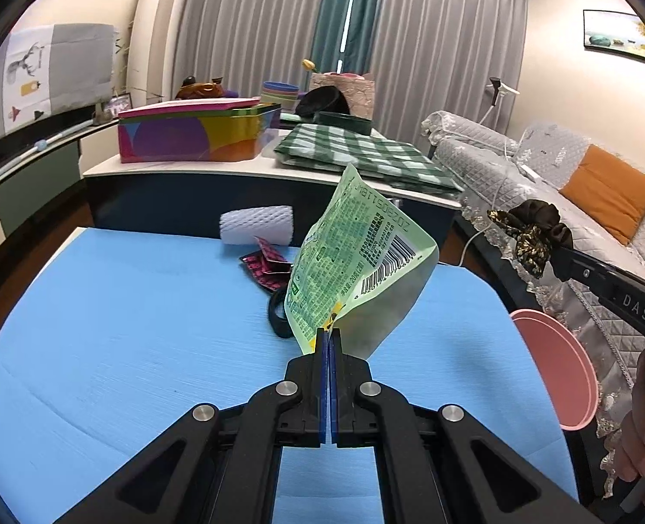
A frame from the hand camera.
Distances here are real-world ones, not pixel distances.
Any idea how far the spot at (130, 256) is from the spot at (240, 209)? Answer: 17.2 cm
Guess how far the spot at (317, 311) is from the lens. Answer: 14.6 cm
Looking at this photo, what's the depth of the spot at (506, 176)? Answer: 82.6 cm
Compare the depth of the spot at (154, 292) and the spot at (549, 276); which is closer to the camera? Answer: The spot at (154, 292)
